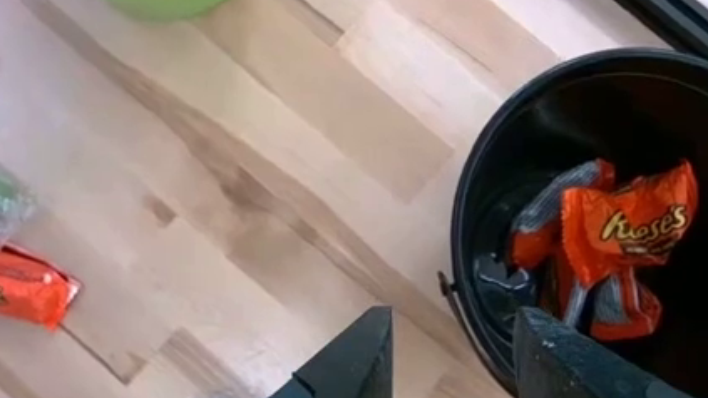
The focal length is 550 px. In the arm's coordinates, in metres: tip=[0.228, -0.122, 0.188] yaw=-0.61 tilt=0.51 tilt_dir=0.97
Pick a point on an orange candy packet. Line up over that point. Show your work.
Orange candy packet: pixel (4, 280)
Going straight down, the gripper lands at: (435, 331)
Error right in the image: about -0.226 m
Error up in the image: about 0.024 m
Image right, in the arm's axes = (cos(yaw), sin(yaw)) = (cos(-0.61), sin(-0.61)) = (0.820, -0.573)
Image up, in the arm's axes = (-sin(yaw), cos(yaw)) = (0.573, 0.820)
Move = error right * image right + error up * image up = -0.226 * (0.820, -0.573) + 0.024 * (0.573, 0.820) = (-0.172, 0.149) m
Goal = tip + move = (0.228, -0.122) + (-0.172, 0.149) = (0.056, 0.027) m
Distance to move = sqrt((-0.172)^2 + 0.149^2) = 0.228 m
Lined up before moving (within 0.02 m)? 0.228 >= 0.02, so no
